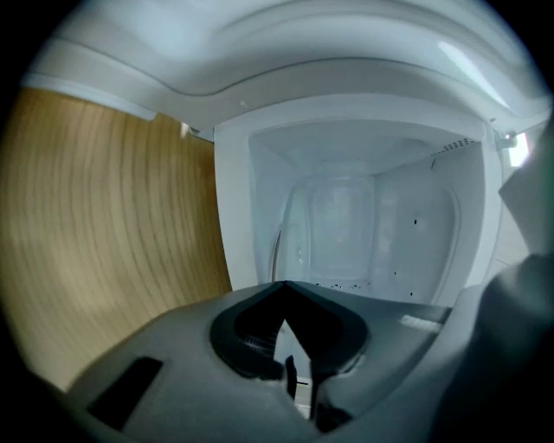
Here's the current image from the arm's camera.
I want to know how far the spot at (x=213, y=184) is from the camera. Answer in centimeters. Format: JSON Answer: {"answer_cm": 9.5}
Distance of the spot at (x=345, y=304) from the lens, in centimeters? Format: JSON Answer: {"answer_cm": 6.4}
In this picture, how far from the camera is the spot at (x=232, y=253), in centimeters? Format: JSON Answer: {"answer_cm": 8.1}
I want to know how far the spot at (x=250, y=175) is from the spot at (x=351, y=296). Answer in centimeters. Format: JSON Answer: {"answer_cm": 9.8}
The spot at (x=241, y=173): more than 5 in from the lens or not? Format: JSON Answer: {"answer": false}
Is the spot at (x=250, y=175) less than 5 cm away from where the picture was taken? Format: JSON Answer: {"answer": false}
